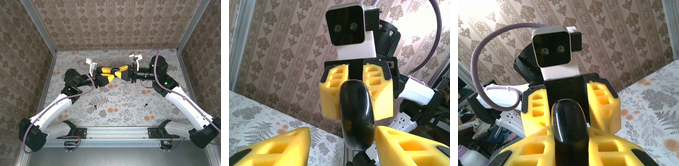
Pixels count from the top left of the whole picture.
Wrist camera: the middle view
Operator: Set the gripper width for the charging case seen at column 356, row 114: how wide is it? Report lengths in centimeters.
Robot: 2.0 centimetres
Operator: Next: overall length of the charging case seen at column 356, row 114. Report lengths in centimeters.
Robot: 4.5 centimetres
